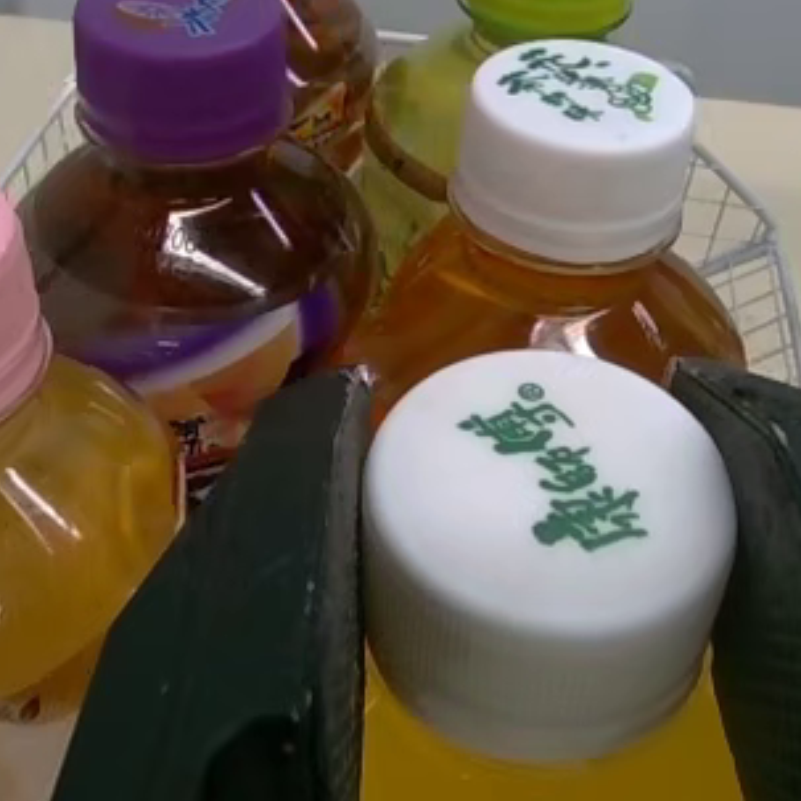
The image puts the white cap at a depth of 8 cm.
